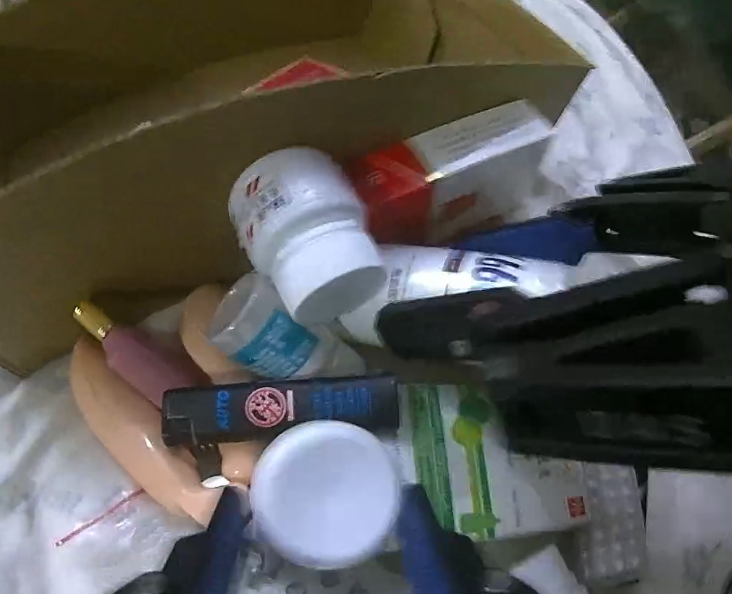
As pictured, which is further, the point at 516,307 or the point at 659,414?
the point at 516,307

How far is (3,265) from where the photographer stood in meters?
0.106

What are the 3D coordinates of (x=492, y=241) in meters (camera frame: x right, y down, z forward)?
(0.046, -0.021, 0.157)

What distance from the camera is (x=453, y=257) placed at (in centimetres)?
14.7

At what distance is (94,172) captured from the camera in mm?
103

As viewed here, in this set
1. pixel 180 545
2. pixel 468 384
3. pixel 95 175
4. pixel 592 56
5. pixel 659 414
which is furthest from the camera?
pixel 592 56

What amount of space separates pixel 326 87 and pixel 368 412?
99 mm

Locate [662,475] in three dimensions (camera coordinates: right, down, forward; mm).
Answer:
(147, 77, 169)

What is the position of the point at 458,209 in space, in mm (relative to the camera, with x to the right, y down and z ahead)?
(40, -38, 187)

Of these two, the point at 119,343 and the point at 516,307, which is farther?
the point at 119,343

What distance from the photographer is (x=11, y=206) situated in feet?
0.305

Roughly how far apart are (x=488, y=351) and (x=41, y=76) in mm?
289

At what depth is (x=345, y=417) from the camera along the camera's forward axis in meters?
0.132

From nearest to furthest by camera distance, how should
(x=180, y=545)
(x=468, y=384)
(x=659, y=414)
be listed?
(x=659, y=414) < (x=180, y=545) < (x=468, y=384)

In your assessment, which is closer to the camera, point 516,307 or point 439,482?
point 516,307

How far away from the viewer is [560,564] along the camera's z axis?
0.414 ft

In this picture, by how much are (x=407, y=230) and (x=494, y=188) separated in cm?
4.4

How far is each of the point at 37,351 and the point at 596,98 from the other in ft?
1.404

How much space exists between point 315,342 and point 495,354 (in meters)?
0.075

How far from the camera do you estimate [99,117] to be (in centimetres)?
24.0

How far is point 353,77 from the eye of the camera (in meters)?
0.124

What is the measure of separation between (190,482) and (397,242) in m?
0.121

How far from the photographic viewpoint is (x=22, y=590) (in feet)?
0.344
